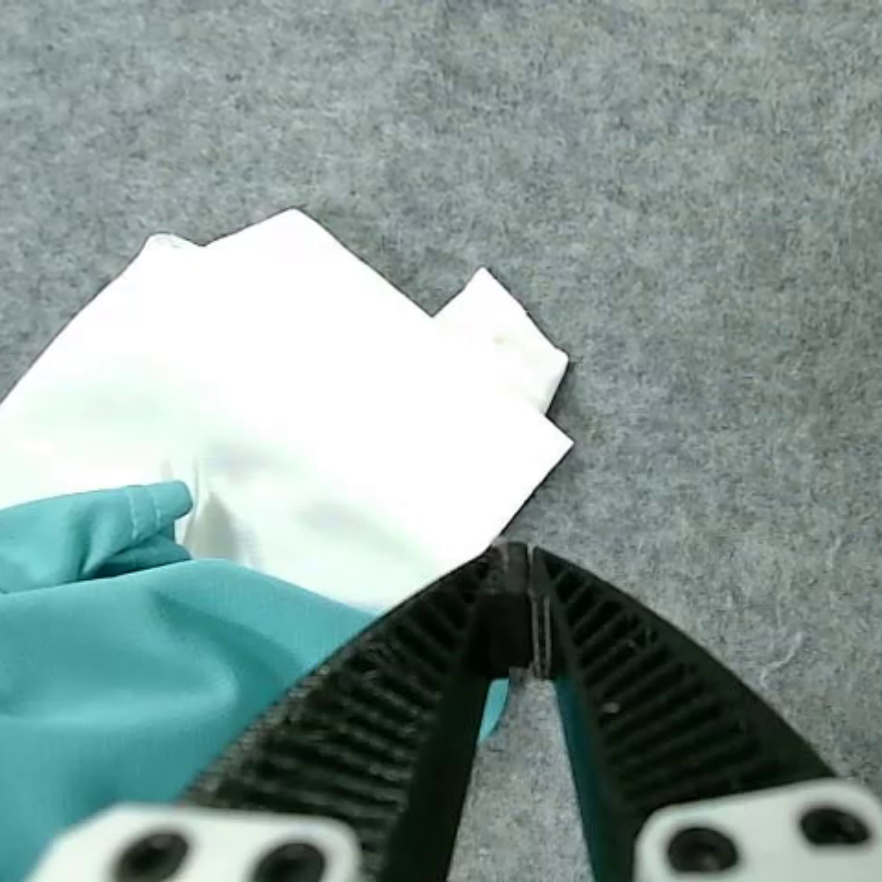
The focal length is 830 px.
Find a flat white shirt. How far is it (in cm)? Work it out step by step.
Location: (307, 403)
Opposite edges: (57, 335), (552, 469)
Size in the image = sqrt((552 - 57)**2 + (469 - 335)**2) = 513 px
True size ~ 14.2 cm
Distance = focal length * true size / size in the image = 830 * 14.2 / 513 = 23.0 cm
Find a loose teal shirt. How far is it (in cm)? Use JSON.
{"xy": [160, 644], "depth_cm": 17.7}
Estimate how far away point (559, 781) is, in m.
0.249
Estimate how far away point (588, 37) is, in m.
0.245
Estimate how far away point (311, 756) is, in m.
0.087
